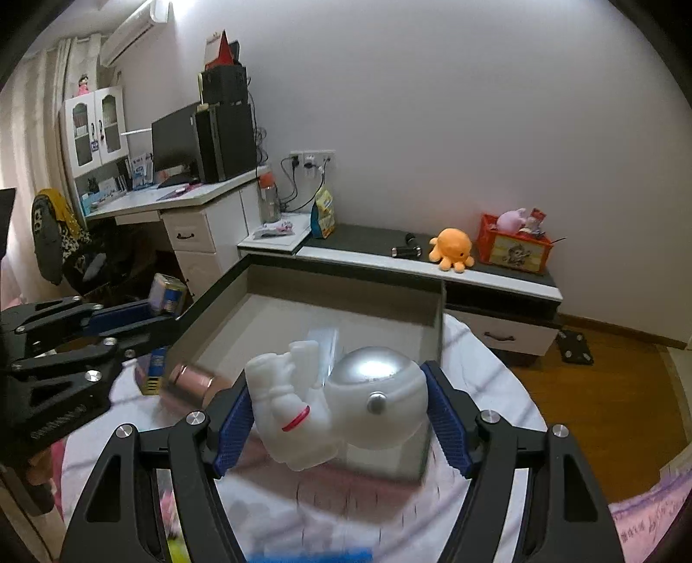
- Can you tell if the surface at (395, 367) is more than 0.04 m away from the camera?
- Yes
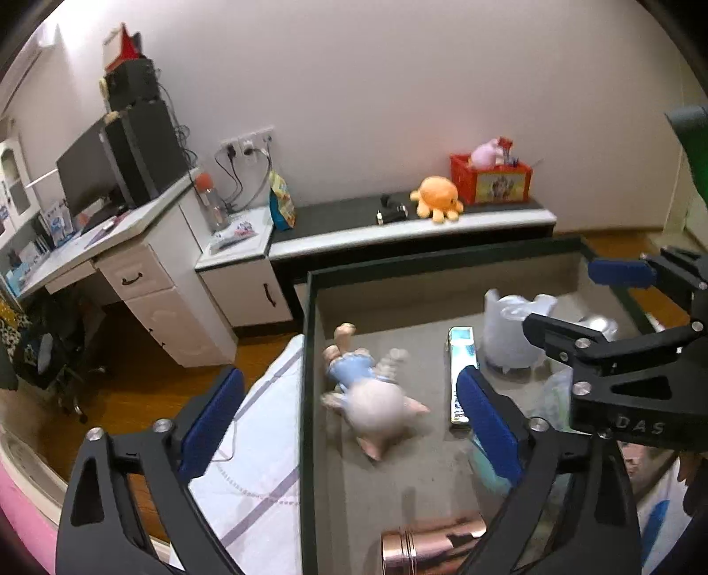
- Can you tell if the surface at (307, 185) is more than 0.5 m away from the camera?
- Yes
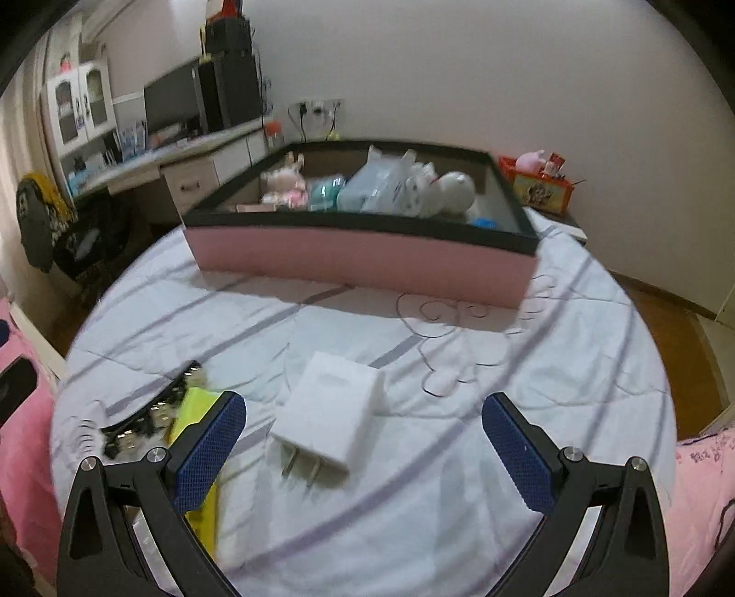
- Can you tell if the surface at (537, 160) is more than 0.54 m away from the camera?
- Yes
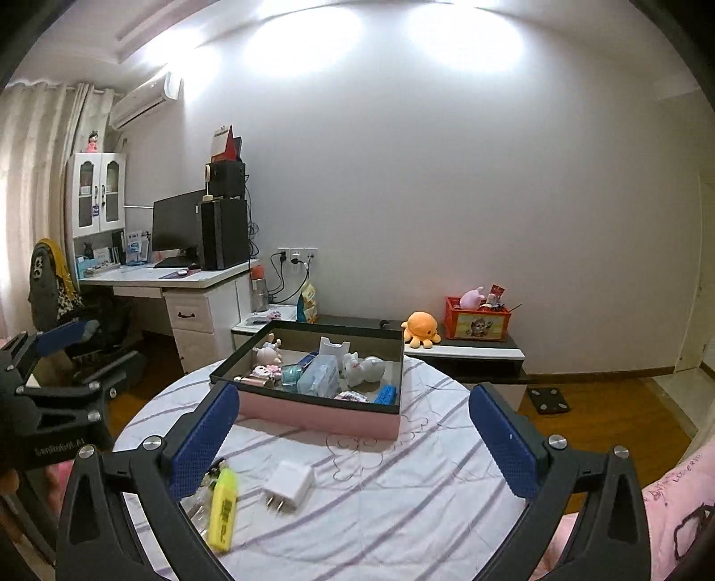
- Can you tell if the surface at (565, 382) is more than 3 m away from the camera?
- No
